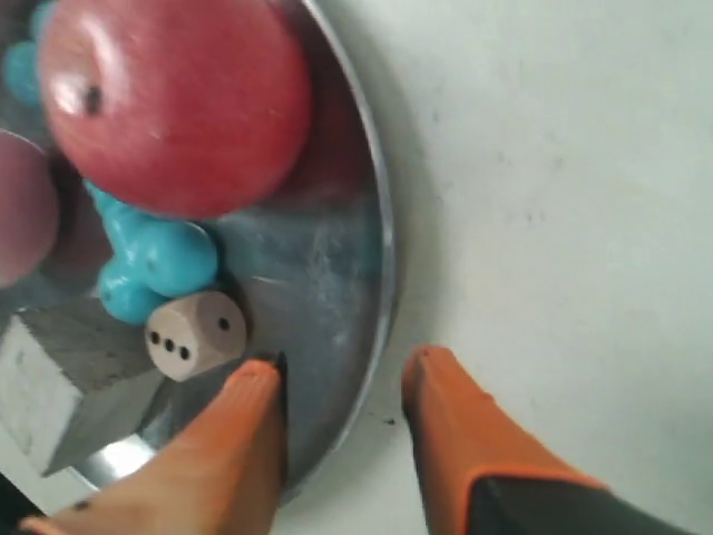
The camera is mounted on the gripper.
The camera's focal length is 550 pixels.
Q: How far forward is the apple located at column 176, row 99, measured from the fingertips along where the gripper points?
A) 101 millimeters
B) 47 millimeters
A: B) 47 millimeters
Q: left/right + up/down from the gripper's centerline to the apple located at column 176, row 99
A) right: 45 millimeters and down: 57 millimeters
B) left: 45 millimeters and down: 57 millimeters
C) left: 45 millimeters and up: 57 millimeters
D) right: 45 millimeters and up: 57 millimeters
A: C) left: 45 millimeters and up: 57 millimeters
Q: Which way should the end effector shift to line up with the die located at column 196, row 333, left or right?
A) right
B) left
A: B) left
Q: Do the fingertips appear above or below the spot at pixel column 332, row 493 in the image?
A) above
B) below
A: A) above
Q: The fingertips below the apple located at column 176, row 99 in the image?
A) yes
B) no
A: A) yes
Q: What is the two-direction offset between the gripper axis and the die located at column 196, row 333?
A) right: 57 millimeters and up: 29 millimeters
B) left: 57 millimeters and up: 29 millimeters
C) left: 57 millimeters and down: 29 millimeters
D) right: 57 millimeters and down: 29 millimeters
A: C) left: 57 millimeters and down: 29 millimeters
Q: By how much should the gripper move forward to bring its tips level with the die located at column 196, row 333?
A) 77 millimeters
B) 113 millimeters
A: A) 77 millimeters
